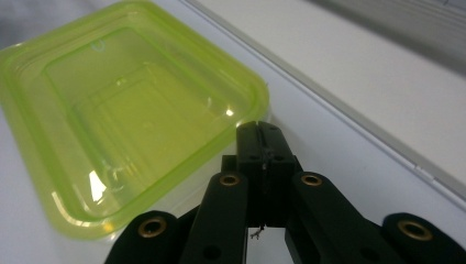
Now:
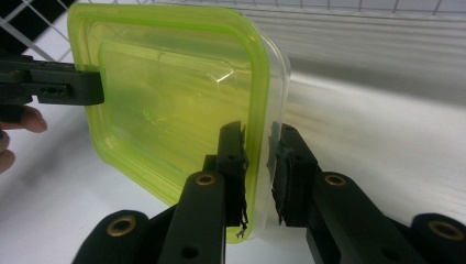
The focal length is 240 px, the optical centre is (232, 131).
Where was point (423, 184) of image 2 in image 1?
[454, 140]
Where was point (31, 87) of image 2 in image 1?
moved
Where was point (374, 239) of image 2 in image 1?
on the gripper
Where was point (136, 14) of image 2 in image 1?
out of view
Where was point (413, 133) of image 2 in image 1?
[459, 104]
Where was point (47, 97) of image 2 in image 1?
moved
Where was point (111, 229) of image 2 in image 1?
on the gripper
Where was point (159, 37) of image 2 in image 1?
out of view
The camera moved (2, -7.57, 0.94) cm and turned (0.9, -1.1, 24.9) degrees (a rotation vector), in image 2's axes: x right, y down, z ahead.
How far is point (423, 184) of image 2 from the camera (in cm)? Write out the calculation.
Match in image 1: (454, 140)
Lens distortion: small
Corrected for the turn = (454, 140) rotated by (-0.9, 1.1, -24.9) degrees = (446, 47)
Disparity in y = 47 − 184 = -137 px
Pixels from centre = 47 − 131 = -84 px
Depth = (focal length × move down − pixels from centre × move ahead) ÷ disparity = (240 × (-7.57) − (-84) × 0.94) ÷ (-137) = (-1816.8 − (-78.96)) ÷ (-137) = -1737.84 ÷ (-137) = 12.7 cm
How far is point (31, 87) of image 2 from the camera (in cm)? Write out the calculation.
Match in image 1: it moved, so can't triangulate
Depth by eye ≈ 16.4 cm
